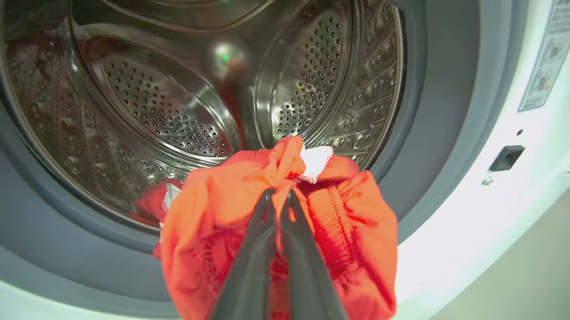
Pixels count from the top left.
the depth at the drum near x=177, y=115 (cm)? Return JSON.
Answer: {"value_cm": 39.9}
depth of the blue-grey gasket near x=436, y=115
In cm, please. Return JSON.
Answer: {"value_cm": 14.1}
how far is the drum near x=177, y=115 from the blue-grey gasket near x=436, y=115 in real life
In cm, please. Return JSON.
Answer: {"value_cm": 39.5}
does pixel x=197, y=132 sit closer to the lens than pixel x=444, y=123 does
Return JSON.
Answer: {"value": false}
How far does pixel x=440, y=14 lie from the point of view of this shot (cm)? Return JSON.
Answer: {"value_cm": 11.0}
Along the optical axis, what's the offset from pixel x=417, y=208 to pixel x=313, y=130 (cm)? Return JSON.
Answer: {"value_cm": 32.4}
